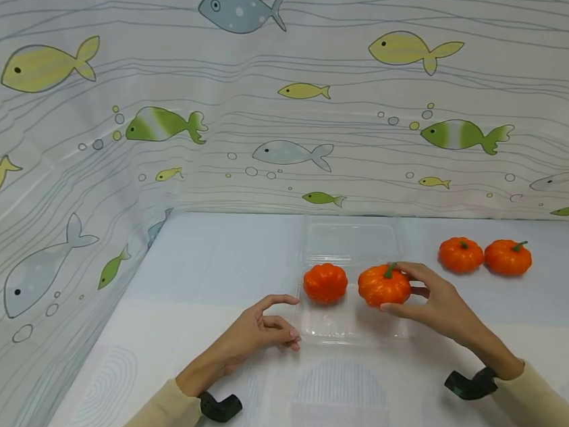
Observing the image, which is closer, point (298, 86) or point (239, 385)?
point (239, 385)

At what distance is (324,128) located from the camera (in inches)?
24.45

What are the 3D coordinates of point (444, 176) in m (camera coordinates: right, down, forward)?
(0.349, -0.091, 0.659)

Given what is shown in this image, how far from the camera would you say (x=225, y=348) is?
0.449 metres

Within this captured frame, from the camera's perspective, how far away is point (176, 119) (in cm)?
62.5

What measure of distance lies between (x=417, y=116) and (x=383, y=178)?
160 millimetres

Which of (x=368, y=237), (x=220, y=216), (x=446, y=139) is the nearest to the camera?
(x=446, y=139)

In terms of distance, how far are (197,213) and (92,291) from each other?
0.307 metres

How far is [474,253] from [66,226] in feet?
2.287

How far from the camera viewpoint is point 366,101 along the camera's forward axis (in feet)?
1.865

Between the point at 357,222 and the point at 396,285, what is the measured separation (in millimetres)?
289

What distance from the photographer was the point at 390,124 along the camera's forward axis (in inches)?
23.41

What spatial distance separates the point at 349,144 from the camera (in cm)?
64.2

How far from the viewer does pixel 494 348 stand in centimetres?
36.9

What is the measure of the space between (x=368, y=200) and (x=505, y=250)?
0.997ft

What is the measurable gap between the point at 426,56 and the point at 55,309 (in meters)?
0.716

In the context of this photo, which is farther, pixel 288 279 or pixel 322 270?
pixel 288 279

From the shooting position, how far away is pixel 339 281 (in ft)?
1.812

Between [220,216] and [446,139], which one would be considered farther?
[220,216]

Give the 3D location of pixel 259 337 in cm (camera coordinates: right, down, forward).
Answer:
(-3.5, 20.2, 46.6)

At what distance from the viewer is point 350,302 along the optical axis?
1.901 feet

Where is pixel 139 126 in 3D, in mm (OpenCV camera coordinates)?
(-256, -173, 600)

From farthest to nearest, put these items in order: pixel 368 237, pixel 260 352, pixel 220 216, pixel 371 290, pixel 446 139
pixel 220 216 → pixel 368 237 → pixel 446 139 → pixel 260 352 → pixel 371 290
